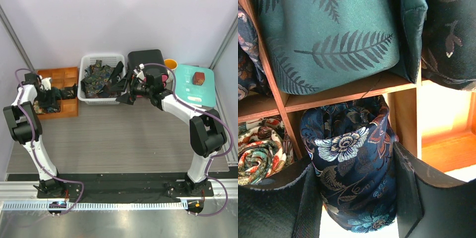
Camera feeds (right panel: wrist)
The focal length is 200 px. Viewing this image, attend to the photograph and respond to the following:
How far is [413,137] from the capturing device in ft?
0.487

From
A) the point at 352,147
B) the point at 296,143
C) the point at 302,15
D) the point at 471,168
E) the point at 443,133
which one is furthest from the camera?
the point at 443,133

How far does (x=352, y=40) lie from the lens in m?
0.079

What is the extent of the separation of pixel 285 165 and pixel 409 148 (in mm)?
97

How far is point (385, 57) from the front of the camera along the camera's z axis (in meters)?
0.087

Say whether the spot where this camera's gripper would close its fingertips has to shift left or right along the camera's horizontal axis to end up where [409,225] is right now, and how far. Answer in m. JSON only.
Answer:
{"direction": "right", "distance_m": 0.019}

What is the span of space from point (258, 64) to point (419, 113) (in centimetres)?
10.0

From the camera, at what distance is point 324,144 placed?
97 mm

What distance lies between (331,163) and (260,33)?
72mm

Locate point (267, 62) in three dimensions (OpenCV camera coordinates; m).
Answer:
(-0.045, -0.028, 0.099)

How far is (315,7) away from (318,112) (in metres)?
0.061

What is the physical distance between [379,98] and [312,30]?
6.3 cm

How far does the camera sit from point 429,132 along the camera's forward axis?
194 millimetres

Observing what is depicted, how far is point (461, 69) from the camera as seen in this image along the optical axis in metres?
0.096

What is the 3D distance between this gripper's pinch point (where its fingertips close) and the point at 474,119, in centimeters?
12.7

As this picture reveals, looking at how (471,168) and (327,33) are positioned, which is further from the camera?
(471,168)

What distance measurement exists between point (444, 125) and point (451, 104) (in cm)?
2.3

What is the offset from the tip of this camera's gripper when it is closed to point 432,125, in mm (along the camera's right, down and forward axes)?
(71, -13, 41)

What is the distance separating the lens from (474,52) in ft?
0.285

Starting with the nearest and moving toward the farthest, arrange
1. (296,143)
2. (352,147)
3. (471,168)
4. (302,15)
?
(302,15), (352,147), (296,143), (471,168)

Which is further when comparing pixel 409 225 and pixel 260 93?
pixel 260 93

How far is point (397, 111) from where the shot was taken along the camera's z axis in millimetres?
164

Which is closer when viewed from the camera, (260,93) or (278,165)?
(278,165)

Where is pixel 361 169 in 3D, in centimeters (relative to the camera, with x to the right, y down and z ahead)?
(0.2, 2.8, 10.6)

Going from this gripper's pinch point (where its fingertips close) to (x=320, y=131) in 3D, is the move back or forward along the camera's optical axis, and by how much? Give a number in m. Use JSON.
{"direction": "back", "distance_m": 0.033}

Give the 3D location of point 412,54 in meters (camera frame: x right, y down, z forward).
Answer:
(0.027, -0.031, 0.093)

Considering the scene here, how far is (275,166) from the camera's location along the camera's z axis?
0.363 ft
